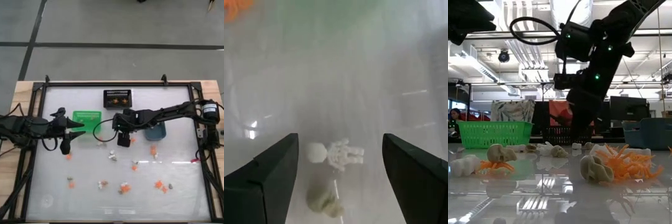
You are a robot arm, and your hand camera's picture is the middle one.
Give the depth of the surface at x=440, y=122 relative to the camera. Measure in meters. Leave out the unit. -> 0.15
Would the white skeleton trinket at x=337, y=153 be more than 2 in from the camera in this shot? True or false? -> True
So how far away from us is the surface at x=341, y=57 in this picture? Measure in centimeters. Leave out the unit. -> 14
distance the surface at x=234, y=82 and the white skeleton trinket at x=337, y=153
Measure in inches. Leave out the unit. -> 3
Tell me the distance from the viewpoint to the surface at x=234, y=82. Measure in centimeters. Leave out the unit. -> 12
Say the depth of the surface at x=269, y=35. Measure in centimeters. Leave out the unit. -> 13
